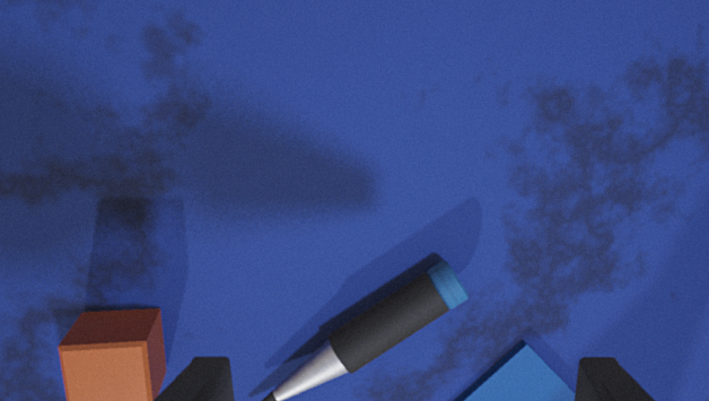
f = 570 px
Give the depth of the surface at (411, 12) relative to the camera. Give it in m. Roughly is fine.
0.20 meters

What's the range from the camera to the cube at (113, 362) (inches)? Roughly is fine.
8 inches

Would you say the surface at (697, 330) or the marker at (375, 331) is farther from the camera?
the surface at (697, 330)

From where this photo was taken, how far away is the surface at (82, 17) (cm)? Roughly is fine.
19 centimeters

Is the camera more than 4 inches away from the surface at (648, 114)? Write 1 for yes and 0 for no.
1

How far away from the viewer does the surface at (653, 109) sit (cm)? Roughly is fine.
22 centimeters

